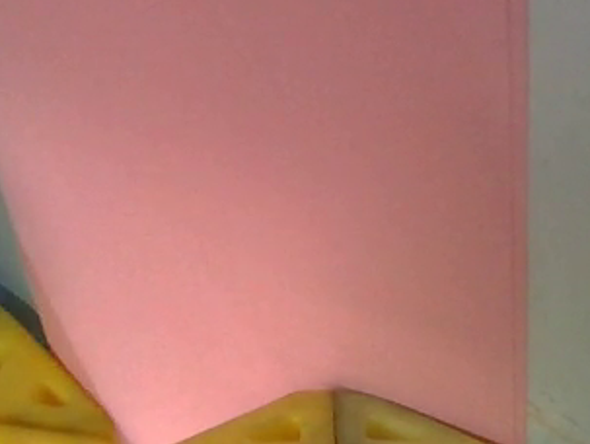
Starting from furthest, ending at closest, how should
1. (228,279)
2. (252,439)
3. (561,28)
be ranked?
1. (228,279)
2. (252,439)
3. (561,28)

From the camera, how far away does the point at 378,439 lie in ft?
0.27

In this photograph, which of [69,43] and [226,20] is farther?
[69,43]

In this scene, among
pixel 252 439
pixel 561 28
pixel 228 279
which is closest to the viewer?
pixel 561 28

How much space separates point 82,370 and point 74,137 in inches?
2.10

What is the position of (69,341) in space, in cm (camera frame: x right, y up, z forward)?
(-4.3, -2.3, 15.1)

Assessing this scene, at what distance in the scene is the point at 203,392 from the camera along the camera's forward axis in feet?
0.39

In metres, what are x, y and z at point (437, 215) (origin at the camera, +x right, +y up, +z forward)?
(0.014, 0.001, 0.074)

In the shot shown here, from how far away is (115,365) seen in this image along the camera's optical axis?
0.456 feet

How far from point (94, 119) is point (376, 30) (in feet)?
0.19

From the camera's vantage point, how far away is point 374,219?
8.0 centimetres

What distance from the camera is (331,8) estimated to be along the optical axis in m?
0.07

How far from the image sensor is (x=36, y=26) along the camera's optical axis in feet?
0.38

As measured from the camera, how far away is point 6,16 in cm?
12.0

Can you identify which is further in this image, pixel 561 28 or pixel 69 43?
pixel 69 43

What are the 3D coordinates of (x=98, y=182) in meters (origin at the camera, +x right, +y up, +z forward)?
(-0.030, 0.006, 0.119)

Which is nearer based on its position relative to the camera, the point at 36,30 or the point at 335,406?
the point at 335,406

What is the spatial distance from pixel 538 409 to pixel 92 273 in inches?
3.26

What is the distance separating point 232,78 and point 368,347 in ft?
0.11

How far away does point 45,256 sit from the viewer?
0.470 ft

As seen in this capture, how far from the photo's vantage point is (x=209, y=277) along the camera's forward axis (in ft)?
0.35

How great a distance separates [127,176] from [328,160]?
4.1 cm
